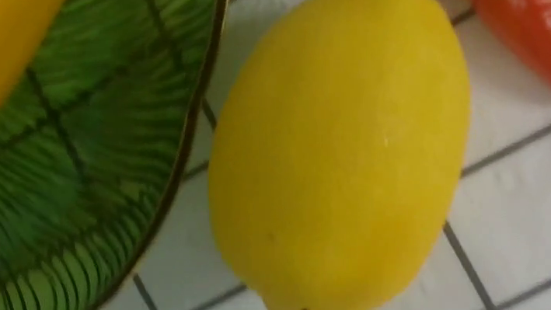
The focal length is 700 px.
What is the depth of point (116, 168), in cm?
23.8
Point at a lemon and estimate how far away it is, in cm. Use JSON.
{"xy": [340, 144], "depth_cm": 16.7}
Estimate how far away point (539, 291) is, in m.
0.216
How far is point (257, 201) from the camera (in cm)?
17.7
